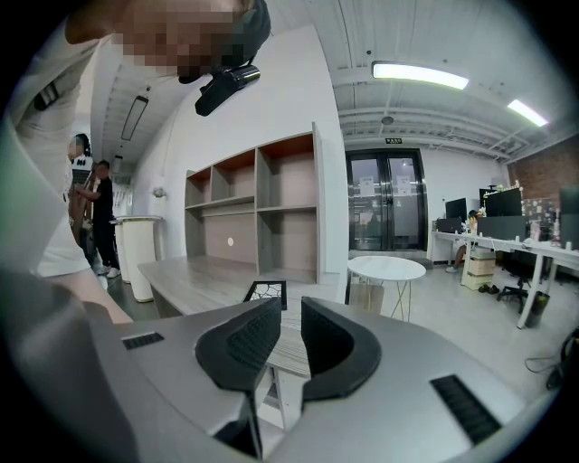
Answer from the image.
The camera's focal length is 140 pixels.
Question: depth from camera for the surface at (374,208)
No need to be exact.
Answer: 291 cm

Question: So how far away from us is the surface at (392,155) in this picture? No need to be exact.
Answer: 262 cm

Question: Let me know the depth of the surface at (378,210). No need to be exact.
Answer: 288 cm

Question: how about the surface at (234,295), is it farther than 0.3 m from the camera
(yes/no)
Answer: yes

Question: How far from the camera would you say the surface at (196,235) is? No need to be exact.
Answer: 86 cm

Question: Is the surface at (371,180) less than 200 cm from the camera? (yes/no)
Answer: no

